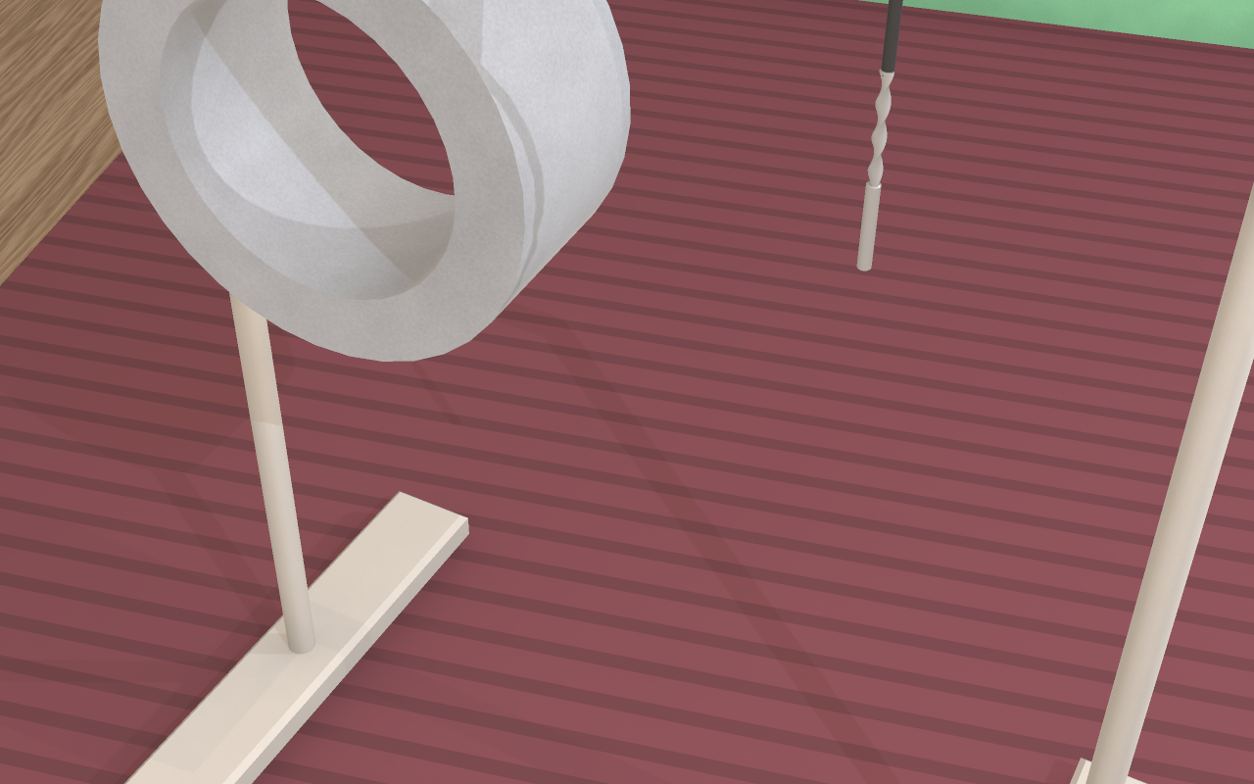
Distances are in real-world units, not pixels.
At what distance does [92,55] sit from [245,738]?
2.02 meters

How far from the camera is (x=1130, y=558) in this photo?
64.1 centimetres

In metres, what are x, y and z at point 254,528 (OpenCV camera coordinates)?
(-0.138, 0.051, 0.648)

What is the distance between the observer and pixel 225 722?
559 mm

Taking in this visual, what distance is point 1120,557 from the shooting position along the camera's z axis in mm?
641

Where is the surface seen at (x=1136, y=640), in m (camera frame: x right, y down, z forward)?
(0.117, 0.057, 0.401)

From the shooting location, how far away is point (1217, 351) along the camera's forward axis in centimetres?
34.8

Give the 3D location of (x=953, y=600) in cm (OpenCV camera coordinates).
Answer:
(11.6, 7.4, 62.3)

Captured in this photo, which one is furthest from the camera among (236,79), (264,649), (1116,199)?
(1116,199)

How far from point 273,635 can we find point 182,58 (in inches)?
9.97

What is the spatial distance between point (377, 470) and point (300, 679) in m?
0.12

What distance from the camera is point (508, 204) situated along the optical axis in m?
0.36

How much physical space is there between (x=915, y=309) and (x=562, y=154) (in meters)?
0.41

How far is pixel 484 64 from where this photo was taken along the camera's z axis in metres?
0.34

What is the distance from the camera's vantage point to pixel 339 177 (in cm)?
42.9

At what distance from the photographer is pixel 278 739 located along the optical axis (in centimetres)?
55.9

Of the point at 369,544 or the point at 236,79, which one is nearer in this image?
the point at 236,79

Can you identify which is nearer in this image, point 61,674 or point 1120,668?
point 1120,668

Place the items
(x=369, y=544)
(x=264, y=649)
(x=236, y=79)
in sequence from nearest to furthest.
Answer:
1. (x=236, y=79)
2. (x=264, y=649)
3. (x=369, y=544)

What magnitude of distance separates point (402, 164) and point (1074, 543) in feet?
1.23

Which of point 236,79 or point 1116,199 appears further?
point 1116,199

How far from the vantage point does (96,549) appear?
25.16 inches

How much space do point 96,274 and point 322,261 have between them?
1.303ft
